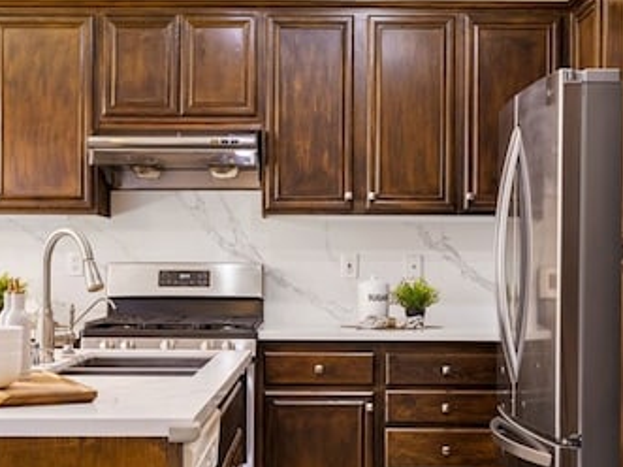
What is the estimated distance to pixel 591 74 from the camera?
2.59 meters

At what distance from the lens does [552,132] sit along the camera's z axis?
263 cm

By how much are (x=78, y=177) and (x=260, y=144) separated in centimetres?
90

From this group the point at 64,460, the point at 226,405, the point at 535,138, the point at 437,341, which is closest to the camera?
the point at 64,460

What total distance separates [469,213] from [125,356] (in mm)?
2030

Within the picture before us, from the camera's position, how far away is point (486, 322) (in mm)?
4420

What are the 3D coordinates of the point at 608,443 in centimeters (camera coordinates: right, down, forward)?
(89, 63, 252)

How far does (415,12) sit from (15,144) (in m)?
2.04

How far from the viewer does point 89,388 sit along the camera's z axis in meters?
1.75

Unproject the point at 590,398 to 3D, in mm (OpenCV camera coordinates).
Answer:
(833, 493, 2520)

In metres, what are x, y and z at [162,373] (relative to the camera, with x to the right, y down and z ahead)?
(-0.44, 0.41, 2.45)

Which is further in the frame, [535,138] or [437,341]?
[437,341]

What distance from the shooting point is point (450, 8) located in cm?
416

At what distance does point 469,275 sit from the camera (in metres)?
4.43

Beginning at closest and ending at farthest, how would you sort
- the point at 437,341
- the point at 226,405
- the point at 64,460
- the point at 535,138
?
the point at 64,460 → the point at 226,405 → the point at 535,138 → the point at 437,341

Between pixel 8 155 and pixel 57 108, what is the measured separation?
1.08 ft

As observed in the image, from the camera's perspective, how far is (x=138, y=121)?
410 centimetres

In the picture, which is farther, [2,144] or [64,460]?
[2,144]

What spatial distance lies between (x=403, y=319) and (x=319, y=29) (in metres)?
1.51

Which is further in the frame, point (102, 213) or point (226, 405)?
point (102, 213)

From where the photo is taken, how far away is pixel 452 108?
13.6ft

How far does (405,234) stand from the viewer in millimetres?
4432

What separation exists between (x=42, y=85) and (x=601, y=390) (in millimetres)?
2931
